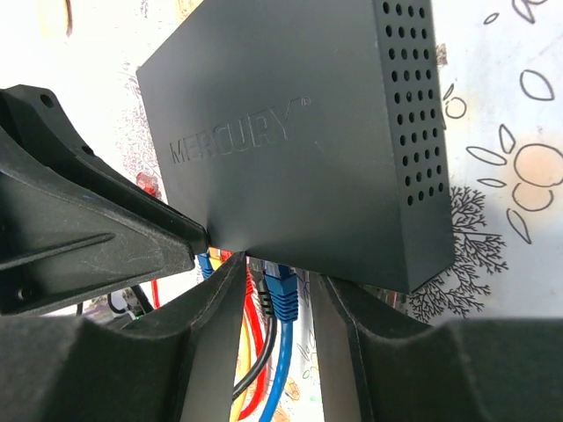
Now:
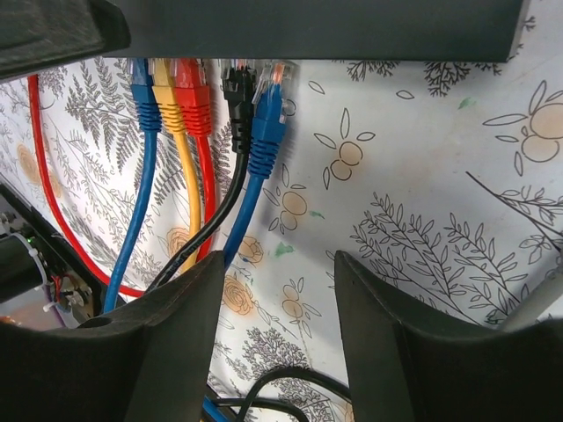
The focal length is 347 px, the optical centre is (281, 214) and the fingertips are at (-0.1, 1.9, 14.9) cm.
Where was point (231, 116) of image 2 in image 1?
[257, 290]
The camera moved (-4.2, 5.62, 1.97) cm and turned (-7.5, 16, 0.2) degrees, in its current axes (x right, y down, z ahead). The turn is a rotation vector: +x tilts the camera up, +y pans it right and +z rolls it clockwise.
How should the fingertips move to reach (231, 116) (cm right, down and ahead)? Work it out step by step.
Match in image 1: (257, 290)
Lens distortion: small
Without the rotation = (257, 290) rotated by (7.5, -16, -0.2) degrees = (157, 247)
Parallax in y = 247 - 116 = 131 px
Pixels from centre = 247 - 214 = 33 px
Depth = (focal length · move down - pixels from centre · move ahead) / parallax = (347 · 5.62 - 33 · 1.97) / 131 = (1950.14 - 65.01) / 131 = 1885.13 / 131 = 14.4 cm
Right of the camera = (x - centre x) · depth / focal length = (231 - 281) · 14.4 / 347 = -2.1 cm
Down from the camera = (y - centre y) · depth / focal length = (116 - 214) · 14.4 / 347 = -4.1 cm
From the fingertips = (right, down, depth) - fingertips = (-2.1, -4.1, 14.4) - (-0.1, 1.9, 14.9) = (-2.0, -6.0, -0.5) cm
Between the fingers? no
